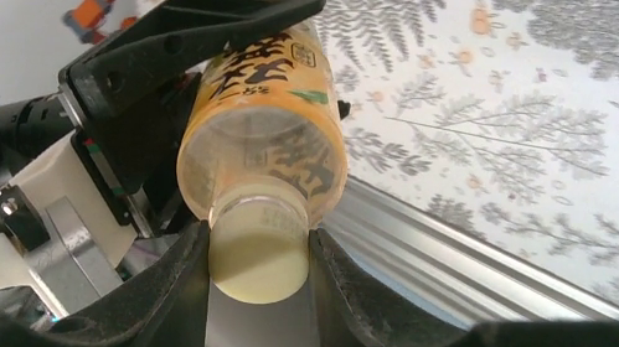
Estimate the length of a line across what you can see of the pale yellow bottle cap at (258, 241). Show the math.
True size ≈ 3.5 cm
Endpoints: (258, 184), (258, 303)
Apparent size = 303 - 184 = 119 px
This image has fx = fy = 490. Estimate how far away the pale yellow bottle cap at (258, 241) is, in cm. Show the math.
Distance = focal length · true size / apparent size = 490 · 3.5 / 119 = 14.4 cm
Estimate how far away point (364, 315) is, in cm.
8.1
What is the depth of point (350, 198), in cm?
49.5
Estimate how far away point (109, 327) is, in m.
0.07
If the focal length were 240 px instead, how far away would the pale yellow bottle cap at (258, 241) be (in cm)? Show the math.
Distance = focal length · true size / apparent size = 240 · 3.5 / 119 = 7.1 cm
